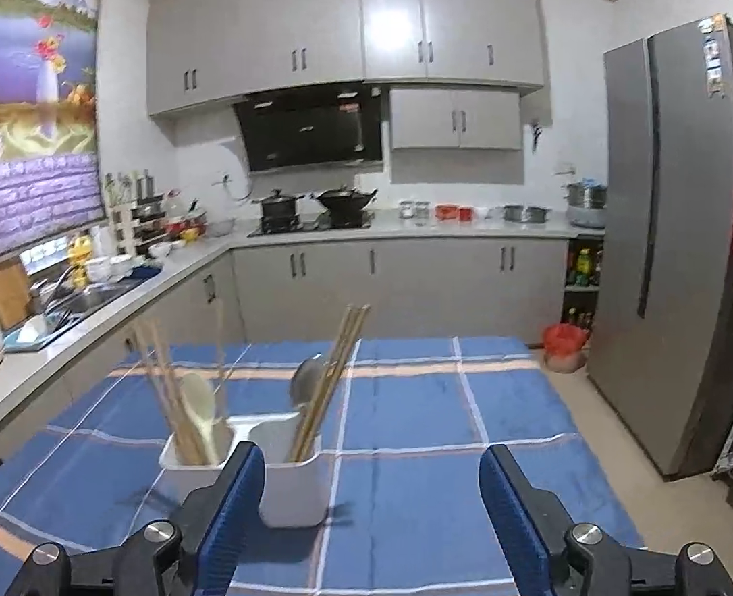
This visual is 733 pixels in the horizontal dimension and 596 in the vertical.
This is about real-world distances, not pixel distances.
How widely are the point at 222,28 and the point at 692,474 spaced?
3.41 metres

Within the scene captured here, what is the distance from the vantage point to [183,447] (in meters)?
0.37

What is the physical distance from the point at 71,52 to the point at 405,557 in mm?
2334

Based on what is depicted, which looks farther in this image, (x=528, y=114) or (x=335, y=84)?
(x=528, y=114)

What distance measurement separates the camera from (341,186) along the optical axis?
2455 millimetres

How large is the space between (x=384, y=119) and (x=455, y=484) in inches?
97.72

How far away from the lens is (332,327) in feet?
8.07

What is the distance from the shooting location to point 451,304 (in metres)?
2.38

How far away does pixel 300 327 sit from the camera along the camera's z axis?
97.03 inches

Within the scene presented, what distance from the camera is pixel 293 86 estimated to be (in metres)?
2.20

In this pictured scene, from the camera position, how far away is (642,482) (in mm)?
1264

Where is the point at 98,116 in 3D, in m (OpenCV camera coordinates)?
(-1.397, -0.996, 1.699)

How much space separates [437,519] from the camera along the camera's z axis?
0.37m

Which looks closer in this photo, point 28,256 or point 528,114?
point 28,256

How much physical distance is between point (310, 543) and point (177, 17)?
293.4 cm

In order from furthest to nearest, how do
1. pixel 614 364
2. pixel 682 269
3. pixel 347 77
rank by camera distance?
pixel 347 77 > pixel 614 364 > pixel 682 269

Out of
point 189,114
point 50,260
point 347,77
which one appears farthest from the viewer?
point 189,114

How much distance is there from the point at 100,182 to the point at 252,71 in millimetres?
1085

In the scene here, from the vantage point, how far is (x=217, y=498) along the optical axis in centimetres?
8.5

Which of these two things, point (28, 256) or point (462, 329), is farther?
point (462, 329)

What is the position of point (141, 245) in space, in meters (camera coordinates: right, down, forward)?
(-1.211, -0.310, 2.000)

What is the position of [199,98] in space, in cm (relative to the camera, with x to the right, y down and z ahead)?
(-102.3, -125.6, 221.6)

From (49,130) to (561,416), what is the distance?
209.6 centimetres
